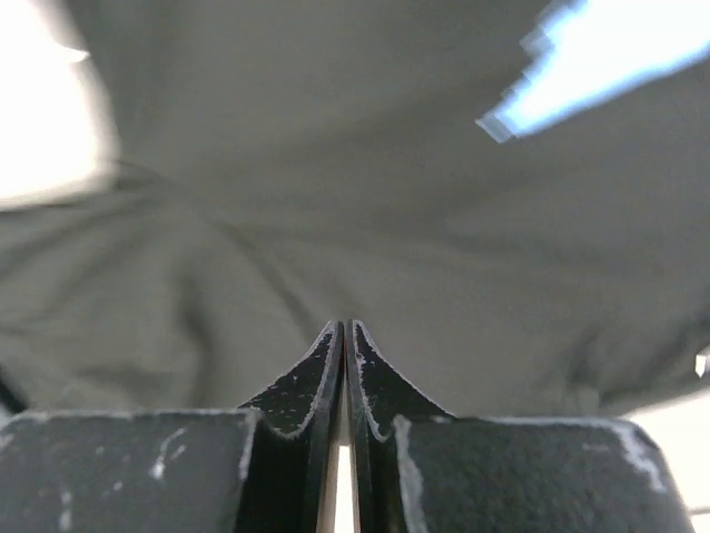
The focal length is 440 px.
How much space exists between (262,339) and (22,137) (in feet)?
0.44

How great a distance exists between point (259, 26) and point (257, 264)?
0.317 feet

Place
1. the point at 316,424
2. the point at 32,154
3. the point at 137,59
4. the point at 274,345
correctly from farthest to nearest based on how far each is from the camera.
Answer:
1. the point at 274,345
2. the point at 32,154
3. the point at 137,59
4. the point at 316,424

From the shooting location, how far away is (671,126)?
0.533 ft

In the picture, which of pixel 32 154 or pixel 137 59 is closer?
pixel 137 59

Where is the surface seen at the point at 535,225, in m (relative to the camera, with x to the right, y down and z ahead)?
(0.077, -0.019, 0.186)

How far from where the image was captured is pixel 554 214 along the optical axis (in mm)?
183

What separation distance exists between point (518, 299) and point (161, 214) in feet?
0.55

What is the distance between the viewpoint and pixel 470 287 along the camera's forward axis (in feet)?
0.67

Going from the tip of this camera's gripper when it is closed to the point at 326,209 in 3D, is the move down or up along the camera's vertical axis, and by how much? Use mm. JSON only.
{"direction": "up", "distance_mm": 46}

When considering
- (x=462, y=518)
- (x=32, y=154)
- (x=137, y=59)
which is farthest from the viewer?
(x=32, y=154)

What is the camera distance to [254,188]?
180 millimetres

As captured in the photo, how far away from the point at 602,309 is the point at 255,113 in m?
0.18

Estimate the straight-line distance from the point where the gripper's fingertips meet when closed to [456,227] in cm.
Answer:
7.2

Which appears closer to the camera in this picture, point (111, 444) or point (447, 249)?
point (111, 444)

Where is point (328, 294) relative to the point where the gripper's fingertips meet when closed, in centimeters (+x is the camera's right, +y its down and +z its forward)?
(-0.9, -0.8, 5.8)

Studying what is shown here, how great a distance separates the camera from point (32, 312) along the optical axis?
0.22 metres

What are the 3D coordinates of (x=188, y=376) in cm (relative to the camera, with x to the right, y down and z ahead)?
(-9.2, 5.9, 23.9)

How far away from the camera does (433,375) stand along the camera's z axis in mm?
232

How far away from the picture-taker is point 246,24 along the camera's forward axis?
149 mm

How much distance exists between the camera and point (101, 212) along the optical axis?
18.8cm

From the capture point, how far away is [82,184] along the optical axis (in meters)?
0.18

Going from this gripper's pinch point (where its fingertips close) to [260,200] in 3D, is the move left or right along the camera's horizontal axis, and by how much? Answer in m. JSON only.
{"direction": "left", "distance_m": 0.036}

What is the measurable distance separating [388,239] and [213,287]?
0.283ft

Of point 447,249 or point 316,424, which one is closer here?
point 316,424

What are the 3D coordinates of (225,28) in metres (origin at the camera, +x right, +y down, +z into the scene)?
(-0.045, -0.084, 0.149)
